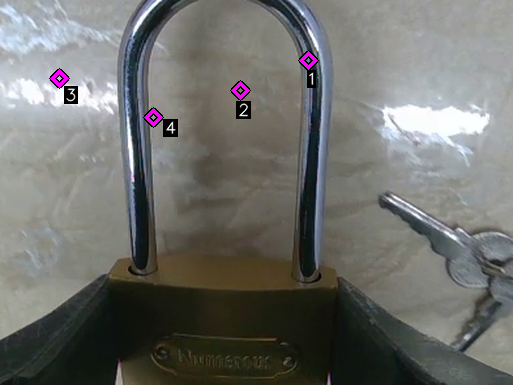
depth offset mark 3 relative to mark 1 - 0.9 inches.
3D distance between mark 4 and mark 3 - 1.0 inches.
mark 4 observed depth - 5.3 inches.
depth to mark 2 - 5.2 inches.
